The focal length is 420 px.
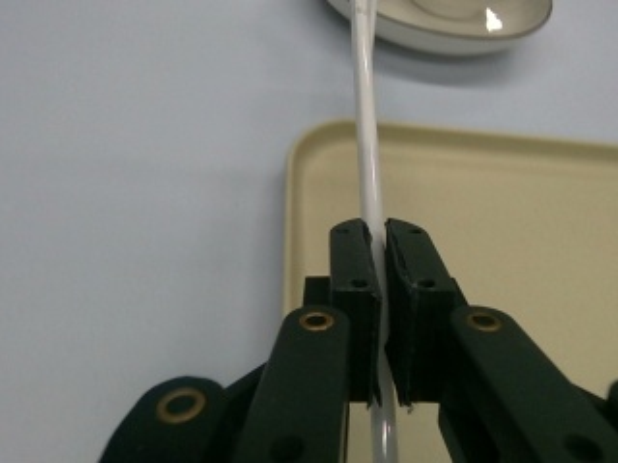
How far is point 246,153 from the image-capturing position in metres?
0.206

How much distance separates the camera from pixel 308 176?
19.8 cm

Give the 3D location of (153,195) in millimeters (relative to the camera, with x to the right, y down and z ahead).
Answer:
(-67, -15, 184)

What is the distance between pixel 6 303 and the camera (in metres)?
0.150

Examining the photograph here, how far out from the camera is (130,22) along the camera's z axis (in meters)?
0.256

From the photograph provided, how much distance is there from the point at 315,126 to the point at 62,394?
14.8 cm

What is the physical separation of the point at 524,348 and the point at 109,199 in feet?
0.556

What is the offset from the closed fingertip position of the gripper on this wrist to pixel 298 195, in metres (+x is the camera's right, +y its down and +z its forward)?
(-0.021, -0.022, 0.077)

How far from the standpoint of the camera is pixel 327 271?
0.171 metres

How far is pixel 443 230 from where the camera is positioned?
0.191m

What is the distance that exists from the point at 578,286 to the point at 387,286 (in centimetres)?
13.9

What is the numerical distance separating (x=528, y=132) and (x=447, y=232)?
0.355 ft

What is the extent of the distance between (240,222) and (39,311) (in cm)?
7.9

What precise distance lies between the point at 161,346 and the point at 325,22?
240mm

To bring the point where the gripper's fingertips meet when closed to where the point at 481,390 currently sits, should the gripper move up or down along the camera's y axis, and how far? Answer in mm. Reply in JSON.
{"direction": "down", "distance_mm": 16}

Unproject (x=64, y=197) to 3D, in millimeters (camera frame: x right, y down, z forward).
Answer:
(-101, -14, 178)

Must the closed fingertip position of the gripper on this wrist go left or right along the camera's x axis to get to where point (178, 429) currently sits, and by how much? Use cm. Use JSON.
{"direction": "left", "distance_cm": 3.3}

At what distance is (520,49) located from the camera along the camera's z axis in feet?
0.996

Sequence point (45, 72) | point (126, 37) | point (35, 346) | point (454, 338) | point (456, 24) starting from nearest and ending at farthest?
point (454, 338) < point (35, 346) < point (45, 72) < point (126, 37) < point (456, 24)

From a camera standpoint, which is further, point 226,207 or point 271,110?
point 271,110

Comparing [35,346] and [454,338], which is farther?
[35,346]

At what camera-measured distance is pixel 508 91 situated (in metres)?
0.268

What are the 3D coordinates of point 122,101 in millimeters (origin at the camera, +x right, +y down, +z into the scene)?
(-94, -66, 216)

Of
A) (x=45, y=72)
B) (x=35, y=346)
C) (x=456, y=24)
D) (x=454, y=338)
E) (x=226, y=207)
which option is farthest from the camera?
(x=456, y=24)

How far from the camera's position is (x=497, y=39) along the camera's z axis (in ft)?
0.816

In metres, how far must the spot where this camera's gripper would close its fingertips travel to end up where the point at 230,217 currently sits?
0.089

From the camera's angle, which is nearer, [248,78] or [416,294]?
[416,294]
